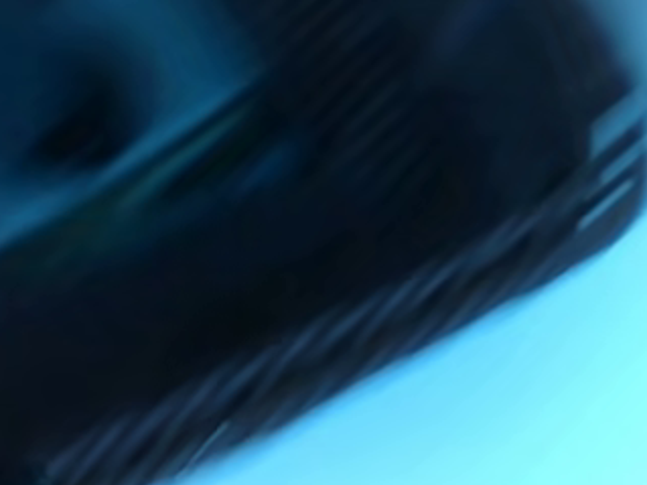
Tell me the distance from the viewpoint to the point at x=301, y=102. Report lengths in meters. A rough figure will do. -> Approx. 0.33 m
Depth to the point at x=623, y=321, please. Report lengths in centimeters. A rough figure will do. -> Approx. 33 cm
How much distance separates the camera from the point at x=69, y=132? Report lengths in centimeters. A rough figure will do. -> Approx. 34 cm
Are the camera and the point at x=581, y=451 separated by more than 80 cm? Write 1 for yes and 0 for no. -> 0
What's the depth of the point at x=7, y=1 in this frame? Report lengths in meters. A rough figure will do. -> Approx. 0.34 m
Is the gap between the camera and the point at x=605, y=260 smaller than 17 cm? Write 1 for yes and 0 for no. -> 0
